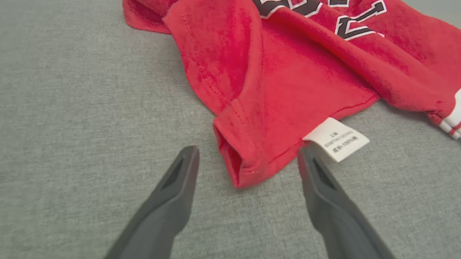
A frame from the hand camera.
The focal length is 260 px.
I'm curious, is the small white label wider than 55 mm? Yes or no?

no

Toward the garment at (304, 43), does the small white label need to move up or down in the image?

up

To get to the garment at (304, 43), which way along the depth axis does the small white label move, closer to the camera or farther from it?

farther

Determine whether the small white label must move left or right to become horizontally centred in the image.

left

